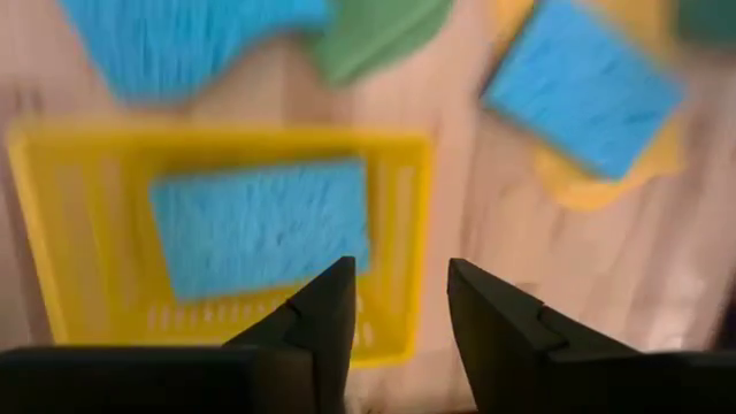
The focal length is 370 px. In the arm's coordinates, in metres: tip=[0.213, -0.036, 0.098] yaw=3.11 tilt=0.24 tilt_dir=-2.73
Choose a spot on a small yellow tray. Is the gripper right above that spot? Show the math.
Small yellow tray: pixel (46, 219)
Where the gripper would land: (356, 208)
Error right in the image ≈ -0.119 m
Error up in the image ≈ 0.007 m, ignoring height (the point only appears below the landing spot because of the viewpoint)
Image right, in the arm's axes = (cos(yaw), sin(yaw)) = (cos(3.11), sin(3.11)) = (-1.000, 0.032)
Image up, in the arm's axes = (-sin(yaw), cos(yaw)) = (-0.032, -1.000)
Move = error right × image right + error up × image up = -0.119 × (-1.000, 0.032) + 0.007 × (-0.032, -1.000) = (0.119, -0.011) m
Target = tip + move = (0.213, -0.036) + (0.119, -0.011) = (0.332, -0.047) m
Length of the move = √(0.119² + (-0.011)²) = 0.120 m
Lined up (within 0.02 m)? 0.120 ≥ 0.02, so no
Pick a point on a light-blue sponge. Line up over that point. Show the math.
Light-blue sponge: pixel (259, 224)
Where the gripper would land: (356, 208)
Error right in the image ≈ -0.046 m
Error up in the image ≈ -0.006 m
Image right, in the arm's axes = (cos(yaw), sin(yaw)) = (cos(3.11), sin(3.11)) = (-1.000, 0.032)
Image up, in the arm's axes = (-sin(yaw), cos(yaw)) = (-0.032, -1.000)
Move = error right × image right + error up × image up = -0.046 × (-1.000, 0.032) + (-0.006) × (-0.032, -1.000) = (0.046, 0.005) m
Target = tip + move = (0.213, -0.036) + (0.046, 0.005) = (0.259, -0.031) m
Length of the move = √(0.046² + 0.005²) = 0.046 m
Lined up before the move (within 0.02 m)? 0.046 ≥ 0.02, so no
